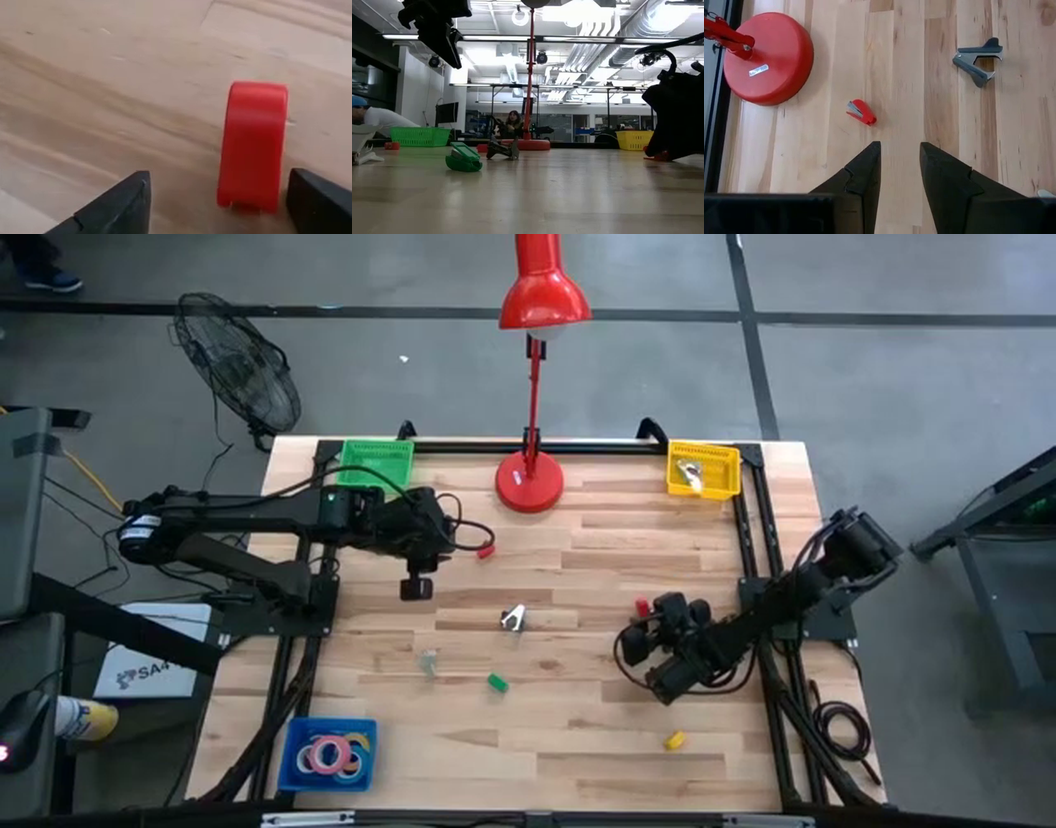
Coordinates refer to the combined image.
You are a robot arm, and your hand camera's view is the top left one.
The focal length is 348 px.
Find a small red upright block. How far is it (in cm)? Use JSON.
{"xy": [254, 146], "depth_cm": 9.2}
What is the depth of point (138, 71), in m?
0.13
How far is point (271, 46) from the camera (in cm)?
12.4
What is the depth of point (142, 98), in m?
0.12
